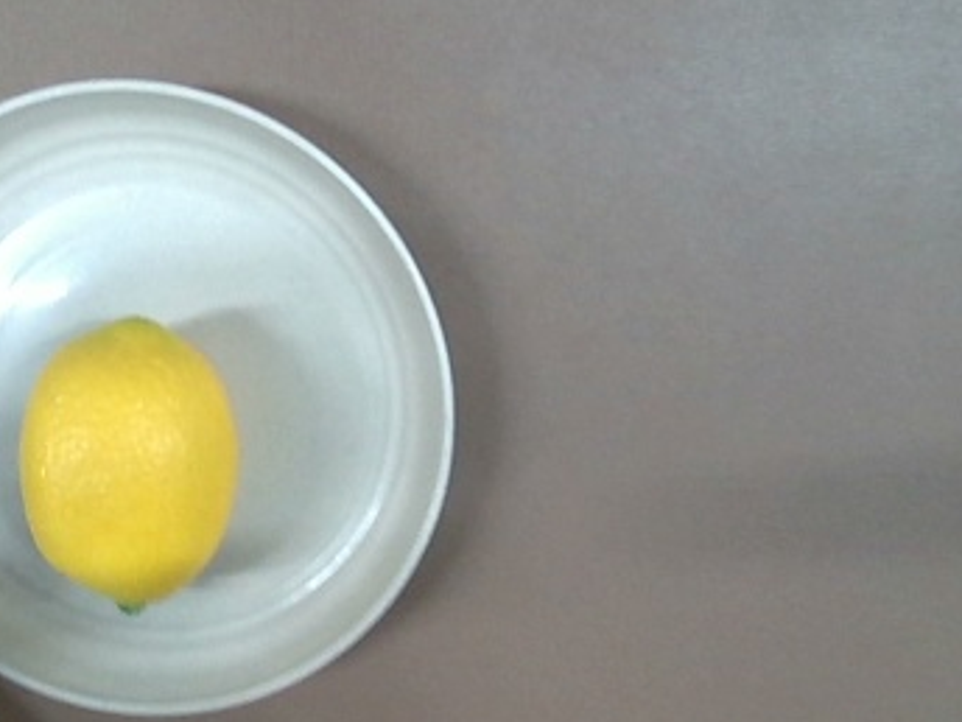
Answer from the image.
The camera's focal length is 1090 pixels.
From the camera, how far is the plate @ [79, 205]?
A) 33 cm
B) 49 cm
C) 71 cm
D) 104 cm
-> A) 33 cm
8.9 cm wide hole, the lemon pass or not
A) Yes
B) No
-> A) Yes
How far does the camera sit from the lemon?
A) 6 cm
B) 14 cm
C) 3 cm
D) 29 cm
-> D) 29 cm
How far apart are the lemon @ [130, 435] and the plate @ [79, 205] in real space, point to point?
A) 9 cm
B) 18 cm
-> A) 9 cm
